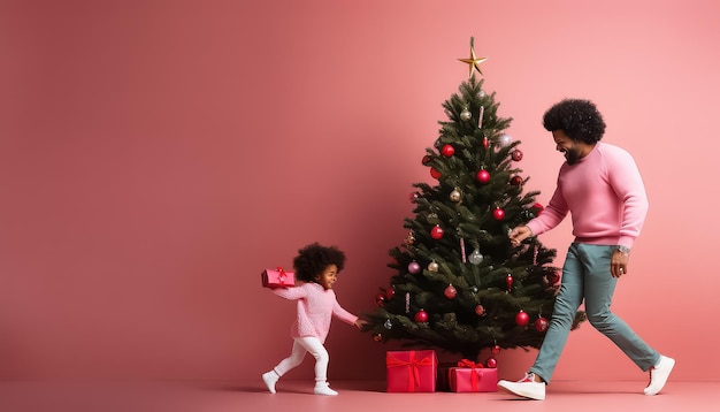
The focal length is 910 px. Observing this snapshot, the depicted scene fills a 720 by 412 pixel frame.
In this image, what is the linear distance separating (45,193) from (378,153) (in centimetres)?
205

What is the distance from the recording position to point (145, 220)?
557 centimetres

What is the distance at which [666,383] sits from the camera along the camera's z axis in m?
5.11

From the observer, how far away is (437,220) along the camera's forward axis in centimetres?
470

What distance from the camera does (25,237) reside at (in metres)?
5.54

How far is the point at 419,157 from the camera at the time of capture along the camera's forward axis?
5.64 metres

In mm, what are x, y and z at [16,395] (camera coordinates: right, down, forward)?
(-1715, 945, 4566)

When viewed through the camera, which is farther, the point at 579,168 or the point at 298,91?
the point at 298,91

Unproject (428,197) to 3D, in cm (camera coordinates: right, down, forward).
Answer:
(37, -5, 491)

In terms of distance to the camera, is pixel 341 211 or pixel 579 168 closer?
pixel 579 168

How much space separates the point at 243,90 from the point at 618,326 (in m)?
2.68

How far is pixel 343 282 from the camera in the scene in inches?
219

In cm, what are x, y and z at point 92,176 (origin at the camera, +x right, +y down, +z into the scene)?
(-164, -18, 560)

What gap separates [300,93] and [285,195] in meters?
0.64

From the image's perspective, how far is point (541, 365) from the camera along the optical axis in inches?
167

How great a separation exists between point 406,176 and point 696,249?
5.87 feet

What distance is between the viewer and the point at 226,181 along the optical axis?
5.61 m

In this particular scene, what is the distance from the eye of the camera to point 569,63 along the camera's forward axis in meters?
5.64

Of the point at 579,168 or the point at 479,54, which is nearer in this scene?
the point at 579,168

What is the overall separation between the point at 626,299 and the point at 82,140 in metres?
3.44

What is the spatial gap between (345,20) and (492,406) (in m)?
2.81
